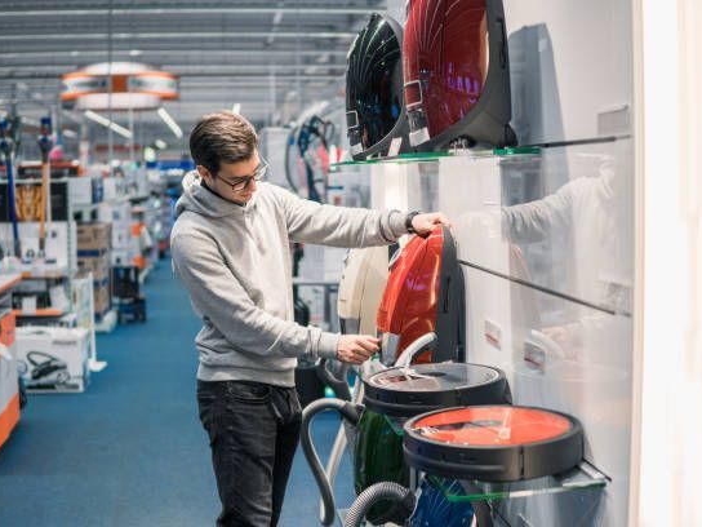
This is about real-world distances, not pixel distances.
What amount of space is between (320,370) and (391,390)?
1897 millimetres

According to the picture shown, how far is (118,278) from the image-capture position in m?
11.8

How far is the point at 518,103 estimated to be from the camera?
2.36 meters

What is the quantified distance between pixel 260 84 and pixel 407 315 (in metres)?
22.5

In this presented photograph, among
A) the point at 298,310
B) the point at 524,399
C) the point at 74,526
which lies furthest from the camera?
the point at 298,310

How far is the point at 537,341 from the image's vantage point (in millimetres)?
2286

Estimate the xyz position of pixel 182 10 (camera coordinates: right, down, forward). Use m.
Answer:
(-2.32, -3.48, 13.01)

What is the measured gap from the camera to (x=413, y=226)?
2762 millimetres

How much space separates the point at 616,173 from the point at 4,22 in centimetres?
1527

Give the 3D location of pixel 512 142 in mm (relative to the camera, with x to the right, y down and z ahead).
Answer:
(384, -286, 2241)

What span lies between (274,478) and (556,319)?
4.03 ft

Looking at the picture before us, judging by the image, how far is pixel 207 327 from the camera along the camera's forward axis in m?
2.82

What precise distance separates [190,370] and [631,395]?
23.3 ft

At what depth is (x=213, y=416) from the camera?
2.75 metres

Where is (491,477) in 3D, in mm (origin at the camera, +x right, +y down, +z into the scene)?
(268, 409, 1808)

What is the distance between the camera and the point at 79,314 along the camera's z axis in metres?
8.63

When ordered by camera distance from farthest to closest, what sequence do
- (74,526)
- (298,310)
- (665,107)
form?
1. (298,310)
2. (74,526)
3. (665,107)

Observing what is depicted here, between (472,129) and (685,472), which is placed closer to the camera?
(685,472)

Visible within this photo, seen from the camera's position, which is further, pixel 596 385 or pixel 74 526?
pixel 74 526

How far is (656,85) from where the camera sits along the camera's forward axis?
4.88ft

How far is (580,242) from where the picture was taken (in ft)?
6.40

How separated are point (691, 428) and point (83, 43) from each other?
55.1 feet

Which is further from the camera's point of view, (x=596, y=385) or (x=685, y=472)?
(x=596, y=385)
